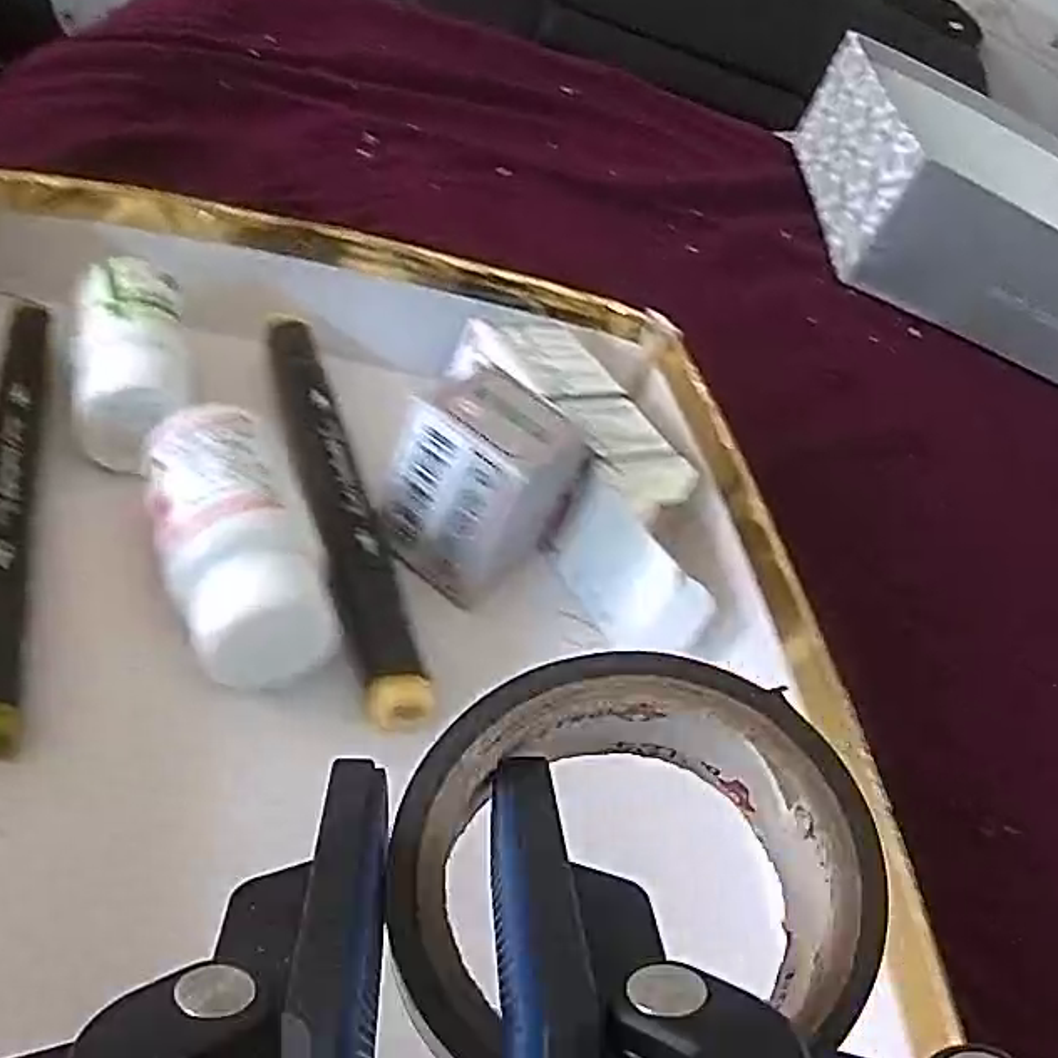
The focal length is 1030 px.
If the image were rotated 180 degrees, which side would the silver box located at (946,206) be on, right or left? -> Left
Which direction, left or right, would a camera pan that heads away from the silver box located at (946,206)? -> Left
